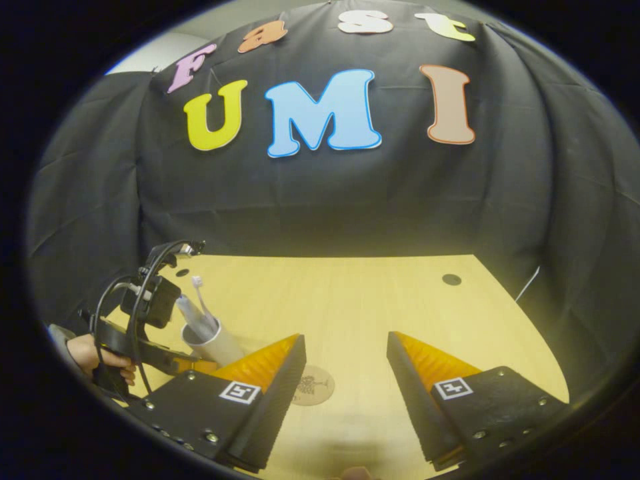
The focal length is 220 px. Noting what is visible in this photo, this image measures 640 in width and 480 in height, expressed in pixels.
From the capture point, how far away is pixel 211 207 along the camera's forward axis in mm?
757

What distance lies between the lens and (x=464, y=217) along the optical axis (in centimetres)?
52.9

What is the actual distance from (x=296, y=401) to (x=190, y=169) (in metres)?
0.904

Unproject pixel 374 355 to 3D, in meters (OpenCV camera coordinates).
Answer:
(0.089, 0.226, 0.313)

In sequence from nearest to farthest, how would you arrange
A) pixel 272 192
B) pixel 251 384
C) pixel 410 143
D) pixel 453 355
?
1. pixel 251 384
2. pixel 453 355
3. pixel 410 143
4. pixel 272 192

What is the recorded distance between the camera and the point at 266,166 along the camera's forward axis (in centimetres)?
64.9

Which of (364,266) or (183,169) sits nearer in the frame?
(364,266)

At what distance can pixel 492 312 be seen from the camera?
0.333m

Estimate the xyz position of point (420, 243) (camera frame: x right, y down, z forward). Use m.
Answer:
(0.310, 0.009, 0.612)

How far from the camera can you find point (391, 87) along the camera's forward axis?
423mm

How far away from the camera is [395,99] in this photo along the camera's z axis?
43.8 centimetres

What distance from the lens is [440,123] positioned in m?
0.427

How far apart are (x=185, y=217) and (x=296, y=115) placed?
0.649 metres

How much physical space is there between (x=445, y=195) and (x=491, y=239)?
226mm

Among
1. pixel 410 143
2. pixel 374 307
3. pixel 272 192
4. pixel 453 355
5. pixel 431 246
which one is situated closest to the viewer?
pixel 453 355

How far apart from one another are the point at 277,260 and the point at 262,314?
27.7cm

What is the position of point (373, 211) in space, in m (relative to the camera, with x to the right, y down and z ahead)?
(0.155, -0.098, 0.614)

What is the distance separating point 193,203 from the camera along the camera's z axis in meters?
0.765

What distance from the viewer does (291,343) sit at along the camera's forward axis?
0.419 ft

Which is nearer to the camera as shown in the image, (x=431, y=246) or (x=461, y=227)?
(x=461, y=227)

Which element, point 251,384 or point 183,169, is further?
point 183,169

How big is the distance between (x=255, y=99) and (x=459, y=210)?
77.8 cm

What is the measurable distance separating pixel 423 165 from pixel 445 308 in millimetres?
422
